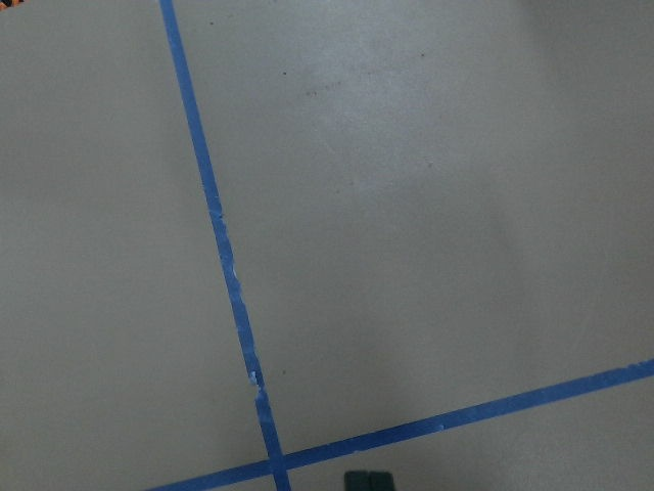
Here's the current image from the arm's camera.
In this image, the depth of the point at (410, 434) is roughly 30.9 cm.
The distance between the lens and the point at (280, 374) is 32.6 cm.
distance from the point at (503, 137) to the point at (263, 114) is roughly 17.1 cm
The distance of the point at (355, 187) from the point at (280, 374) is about 14.0 cm.
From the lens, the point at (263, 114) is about 34.8 cm away.
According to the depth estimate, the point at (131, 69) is 36.8 cm from the camera.
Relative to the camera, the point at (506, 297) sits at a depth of 31.0 cm.
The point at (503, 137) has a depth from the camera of 32.1 cm.
